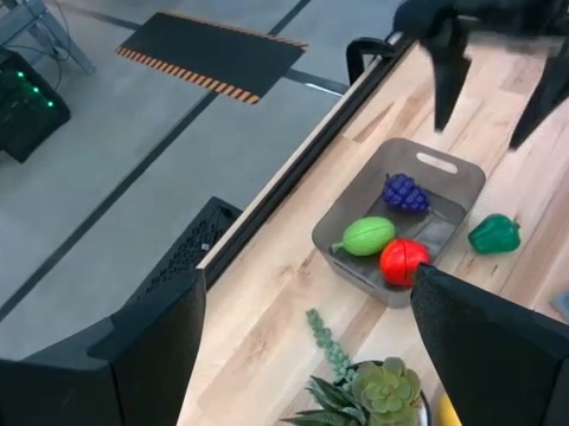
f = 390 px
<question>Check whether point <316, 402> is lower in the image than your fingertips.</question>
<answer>yes</answer>
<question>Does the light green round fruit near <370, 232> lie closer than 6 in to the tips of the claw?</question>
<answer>no</answer>
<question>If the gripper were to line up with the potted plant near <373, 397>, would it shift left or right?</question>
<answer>right</answer>
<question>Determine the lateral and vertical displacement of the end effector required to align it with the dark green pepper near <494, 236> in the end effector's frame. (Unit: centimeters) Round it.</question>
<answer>26 cm right / 12 cm down</answer>
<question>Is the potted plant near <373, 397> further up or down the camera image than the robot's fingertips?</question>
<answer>down</answer>
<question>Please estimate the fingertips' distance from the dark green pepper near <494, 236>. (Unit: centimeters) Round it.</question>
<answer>43 cm</answer>
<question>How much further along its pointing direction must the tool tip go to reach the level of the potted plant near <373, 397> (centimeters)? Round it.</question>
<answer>19 cm</answer>
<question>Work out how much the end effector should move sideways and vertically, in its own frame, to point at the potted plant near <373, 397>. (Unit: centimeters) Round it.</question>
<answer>9 cm right / 23 cm down</answer>
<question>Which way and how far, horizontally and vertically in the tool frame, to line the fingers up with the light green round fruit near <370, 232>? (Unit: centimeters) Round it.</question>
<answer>12 cm right / 13 cm down</answer>
